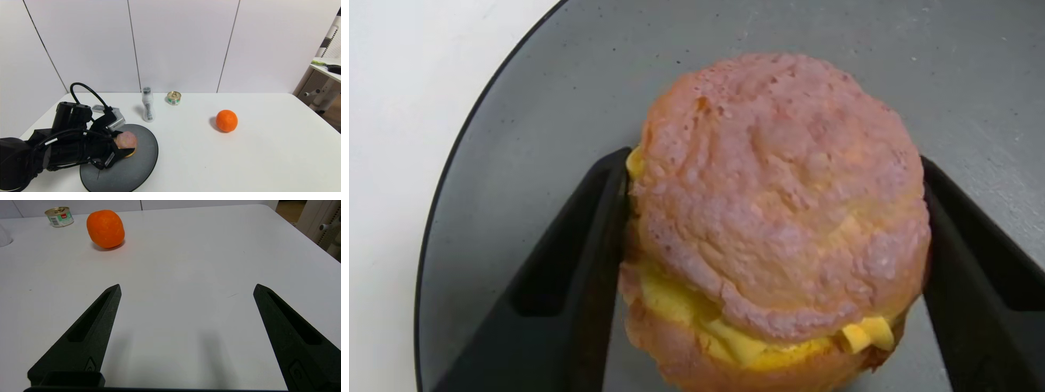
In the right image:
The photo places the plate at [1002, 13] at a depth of 13.8 centimeters.
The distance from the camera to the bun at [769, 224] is 9.0 centimeters.
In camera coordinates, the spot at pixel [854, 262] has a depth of 9.1 centimeters.
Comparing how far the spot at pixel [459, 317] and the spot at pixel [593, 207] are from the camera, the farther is the spot at pixel [459, 317].
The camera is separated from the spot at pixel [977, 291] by 8.4 centimeters.
